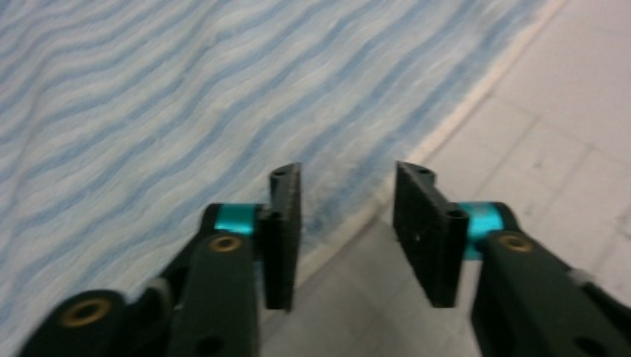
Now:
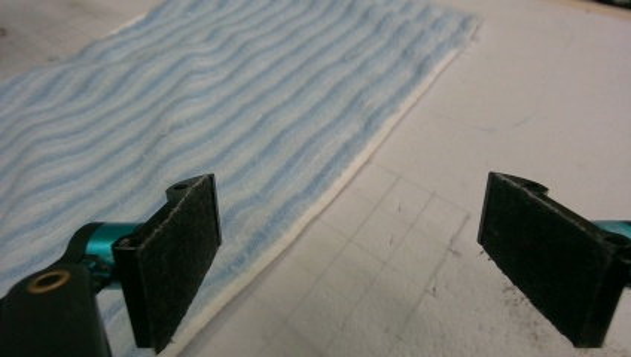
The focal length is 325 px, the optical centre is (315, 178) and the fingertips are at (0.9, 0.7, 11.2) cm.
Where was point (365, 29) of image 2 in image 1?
out of view
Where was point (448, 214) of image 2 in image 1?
[615, 179]
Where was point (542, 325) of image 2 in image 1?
out of view
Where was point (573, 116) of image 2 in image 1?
out of view
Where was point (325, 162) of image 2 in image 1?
[429, 91]
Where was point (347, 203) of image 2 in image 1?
[461, 151]
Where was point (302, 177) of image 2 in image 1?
[396, 111]
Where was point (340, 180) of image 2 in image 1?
[450, 118]
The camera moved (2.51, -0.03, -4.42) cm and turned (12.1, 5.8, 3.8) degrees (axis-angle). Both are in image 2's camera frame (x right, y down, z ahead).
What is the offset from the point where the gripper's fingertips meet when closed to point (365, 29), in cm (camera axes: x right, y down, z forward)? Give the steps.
In image 1: out of view, so can't triangulate
Depth by eye ~ 27.8 cm
Right of the camera ~ 4.3 cm
Down from the camera ~ -12.9 cm
From the fingertips = (right, down, depth) - fingertips = (4.3, -12.9, 27.8) - (0.9, 0.7, 11.2) = (3.4, -13.6, 16.6) cm
Between the fingers? no
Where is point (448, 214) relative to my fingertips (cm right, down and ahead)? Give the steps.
In image 1: (615, 179)
Lens distortion: small
Without the rotation = (615, 179) rotated by (-12.1, -5.8, -3.8) degrees = (565, 228)
Parallax in x = 565 - 448 = 117 px
Pixels from centre = 565 - 315 = 250 px
Depth = (focal length * move right - pixels from centre * move ahead) / parallax = (325 * 2.51 - 250 * (-4.42)) / 117 = (815.75 - (-1105)) / 117 = 1920.75 / 117 = 16.4 cm
Right of the camera = (x - centre x) * depth / focal length = (448 - 315) * 16.4 / 325 = 6.7 cm
Down from the camera = (y - centre y) * depth / focal length = (214 - 178) * 16.4 / 325 = 1.8 cm
From the fingertips = (right, down, depth) - fingertips = (6.7, 1.8, 16.4) - (0.9, 0.7, 11.2) = (5.8, 1.1, 5.2) cm
Between the fingers? no
